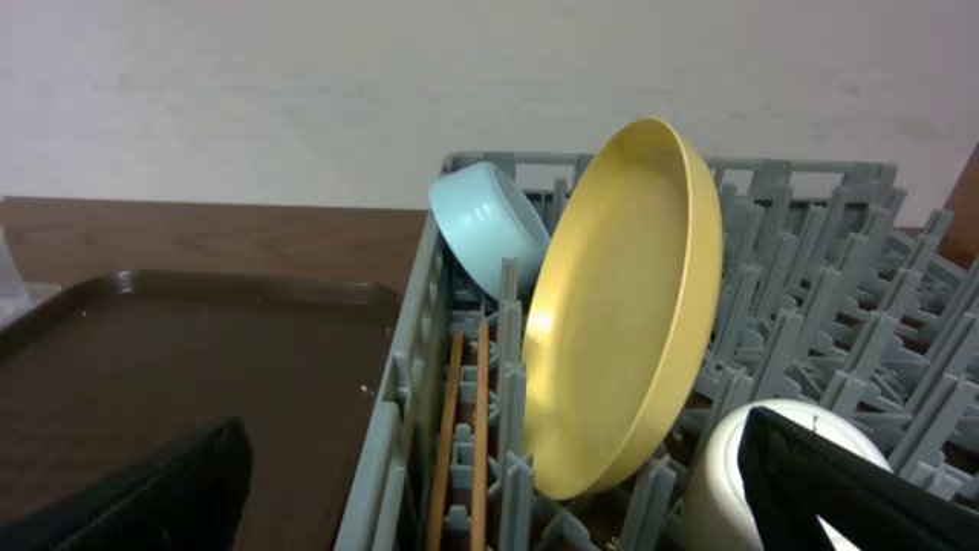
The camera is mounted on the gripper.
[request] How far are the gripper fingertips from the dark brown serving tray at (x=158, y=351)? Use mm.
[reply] 374
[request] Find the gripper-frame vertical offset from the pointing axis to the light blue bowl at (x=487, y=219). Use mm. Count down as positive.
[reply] 39
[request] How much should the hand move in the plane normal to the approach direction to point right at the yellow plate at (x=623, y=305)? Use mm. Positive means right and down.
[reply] 75, 58
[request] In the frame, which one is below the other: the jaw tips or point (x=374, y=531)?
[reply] point (x=374, y=531)
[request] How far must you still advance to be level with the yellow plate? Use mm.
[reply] 170
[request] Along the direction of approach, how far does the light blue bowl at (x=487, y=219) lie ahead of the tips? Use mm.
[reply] 261
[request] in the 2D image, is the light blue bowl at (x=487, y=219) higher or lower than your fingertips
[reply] higher
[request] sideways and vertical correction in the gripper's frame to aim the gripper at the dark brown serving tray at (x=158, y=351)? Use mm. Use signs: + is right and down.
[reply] -250, 138
